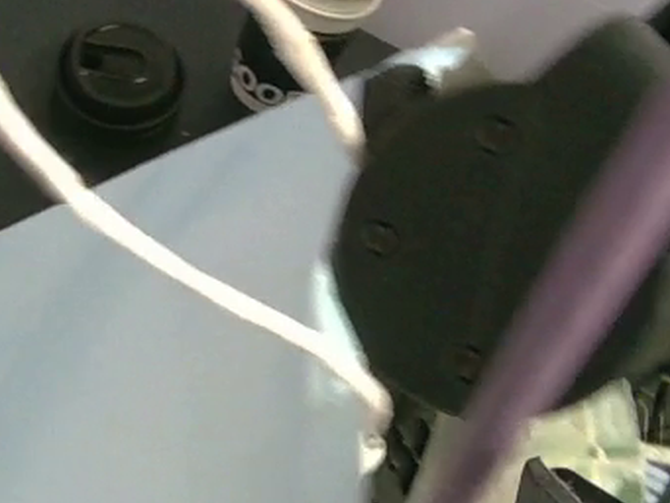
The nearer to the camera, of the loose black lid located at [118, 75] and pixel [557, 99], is pixel [557, 99].
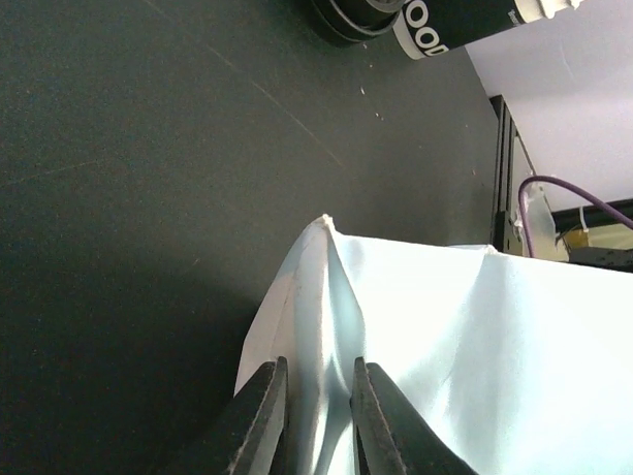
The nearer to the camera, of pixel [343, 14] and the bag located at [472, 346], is the bag located at [472, 346].
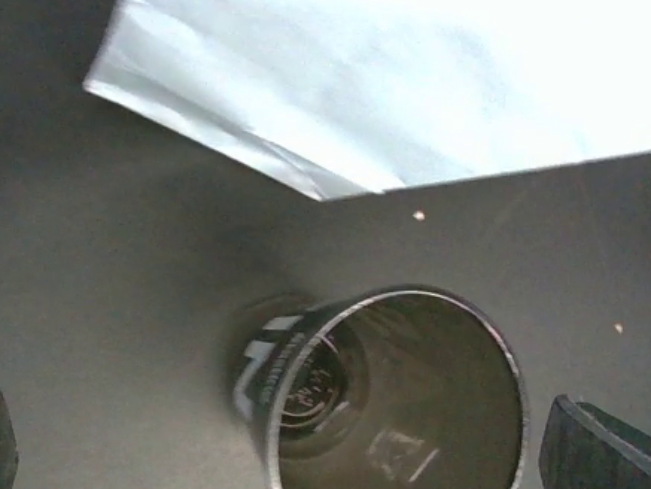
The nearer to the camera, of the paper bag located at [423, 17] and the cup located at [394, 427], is the paper bag.
